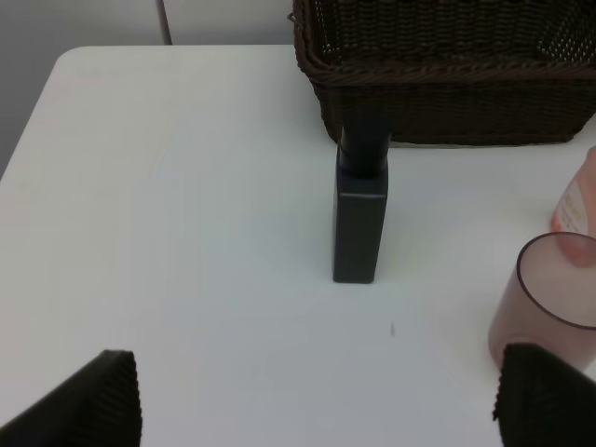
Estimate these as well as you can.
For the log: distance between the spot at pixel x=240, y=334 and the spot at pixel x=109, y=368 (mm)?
326 mm.
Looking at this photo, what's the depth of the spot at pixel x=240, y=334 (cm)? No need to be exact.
42 cm.
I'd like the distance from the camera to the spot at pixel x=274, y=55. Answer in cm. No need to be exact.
65 cm.
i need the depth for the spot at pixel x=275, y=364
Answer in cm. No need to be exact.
41 cm.
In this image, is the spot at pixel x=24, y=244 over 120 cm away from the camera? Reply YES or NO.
NO.
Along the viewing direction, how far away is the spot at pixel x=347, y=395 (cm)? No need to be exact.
39 cm.
